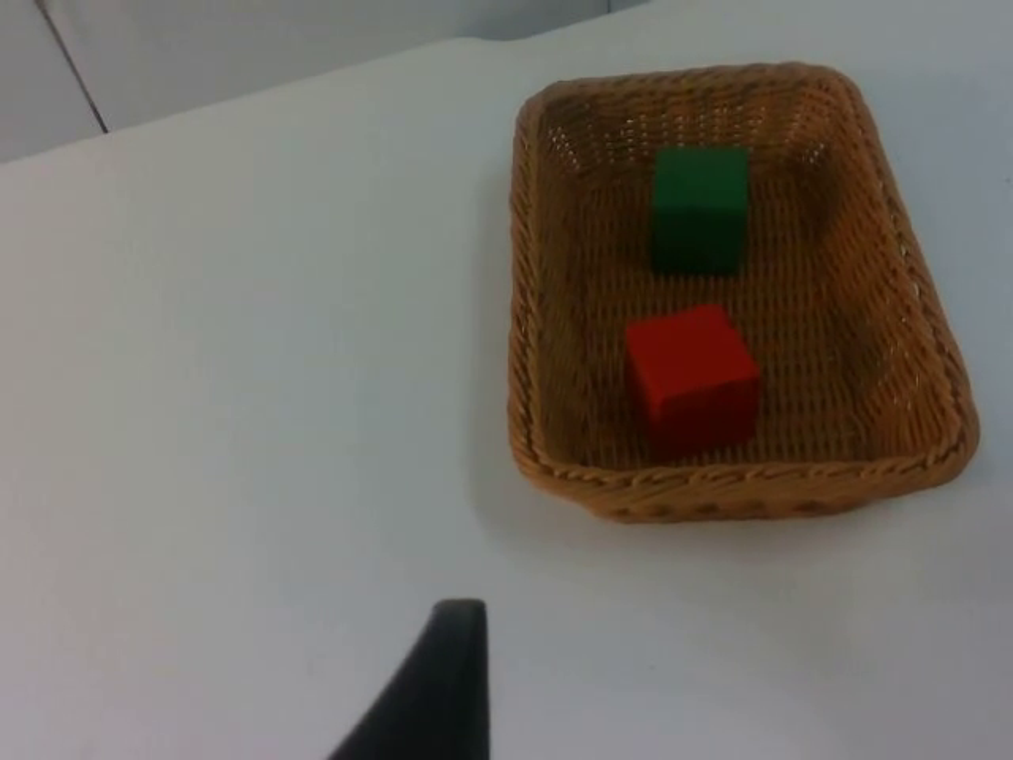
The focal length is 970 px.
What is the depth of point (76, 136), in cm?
70.6
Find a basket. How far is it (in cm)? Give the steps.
Location: (866, 418)
Endpoints: (514, 304), (931, 282)
Size in the image = sqrt((931 - 514)**2 + (304 - 282)**2) = 418 px
True size ~ 19.6 cm
Distance = focal length * true size / size in the image = 970 * 19.6 / 418 = 45.5 cm
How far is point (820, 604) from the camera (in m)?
0.43
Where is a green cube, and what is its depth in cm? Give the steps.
Location: (701, 182)
Endpoints: (699, 148), (699, 273)
Size in the image = 273 - 148 = 125 px
True size ~ 6.8 cm
Distance = focal length * true size / size in the image = 970 * 6.8 / 125 = 52.8 cm
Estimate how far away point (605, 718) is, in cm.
40.6
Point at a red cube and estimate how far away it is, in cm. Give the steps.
Location: (690, 368)
Endpoints: (677, 313), (710, 449)
Size in the image = sqrt((710 - 677)**2 + (449 - 313)**2) = 140 px
True size ~ 6.7 cm
Distance = focal length * true size / size in the image = 970 * 6.7 / 140 = 46.4 cm
